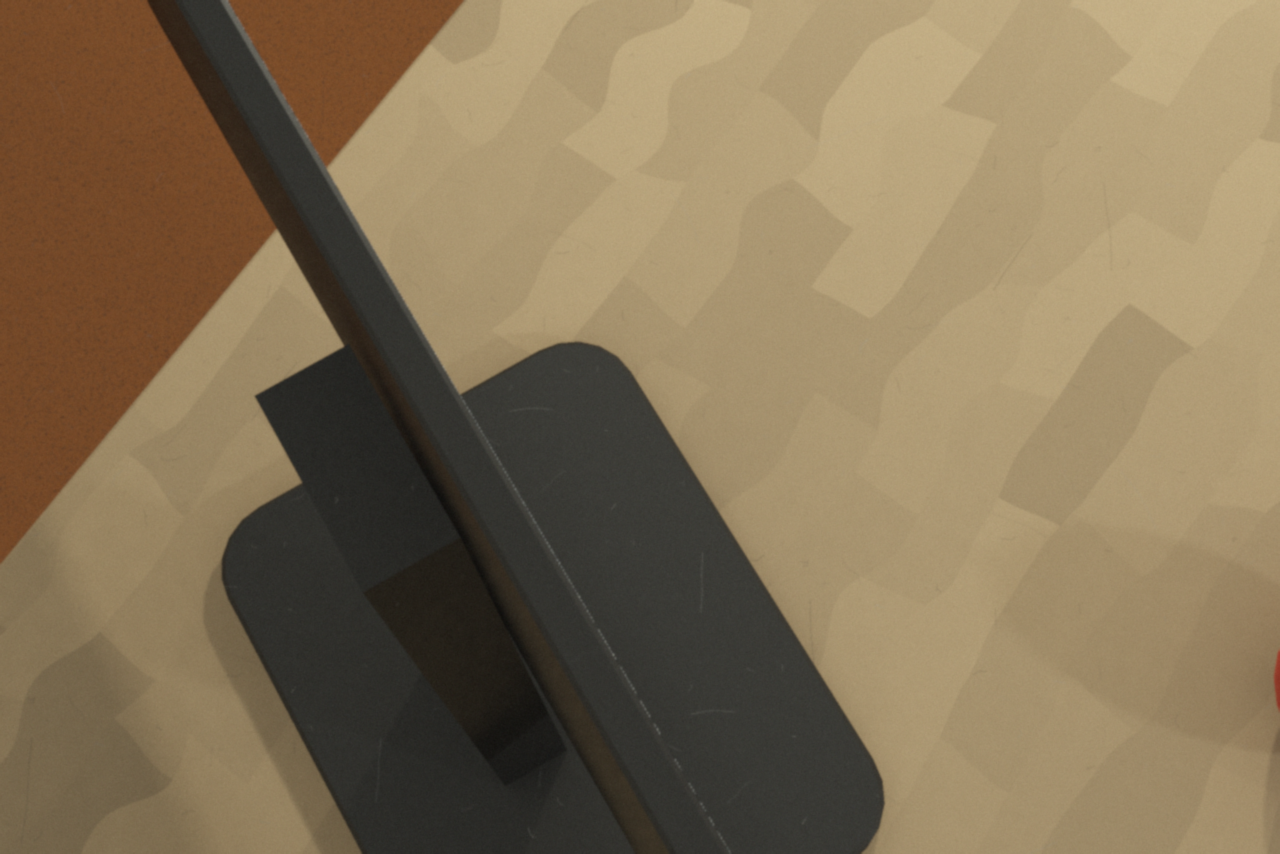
Input: Assess if point x=346, y=758 is at a larger distance from the camera than point x=486, y=676.
Output: Yes
Input: please estimate depth for point x=460, y=617
Tell me briefly.
Output: Close to 20.2 inches.
Input: Report the depth value at point x=582, y=89. Tell me briefly.
Output: Depth: 31.9 inches.
Input: Please compute the straight-line distance between point x=582, y=89 and point x=346, y=758. Answer in a sentence.
Output: My estimate is 11.0 inches.
Input: Estimate how far from the lens point x=437, y=715 is. Answer in a sentence.
Output: I'd say 28.4 inches.
Input: Please give distance of point x=322, y=344 from point x=460, y=617. Tell me briefly.
Output: Roughly 11.4 inches in a straight line.
